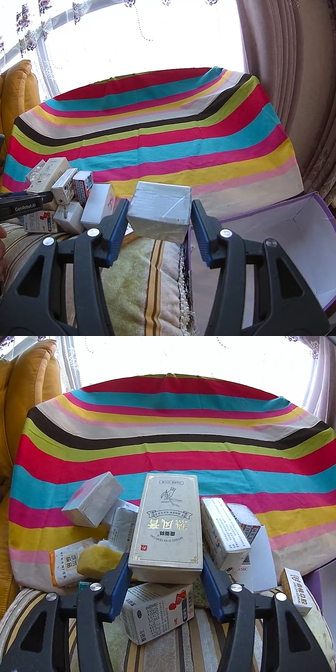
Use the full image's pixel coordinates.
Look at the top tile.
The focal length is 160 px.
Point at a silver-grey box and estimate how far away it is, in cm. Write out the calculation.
Position in the image: (161, 210)
Endpoints: (129, 205), (191, 216)
Apparent size = √((191 - 129)² + (216 - 205)²) = 63 px
Actual size ≈ 4.3 cm
Distance = focal length · actual size / apparent size = 160 · 4.3 / 63 = 10.9 cm
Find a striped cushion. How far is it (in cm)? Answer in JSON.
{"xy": [143, 279], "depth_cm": 13.5}
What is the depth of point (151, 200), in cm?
11.0
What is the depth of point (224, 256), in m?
0.064
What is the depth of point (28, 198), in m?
0.141
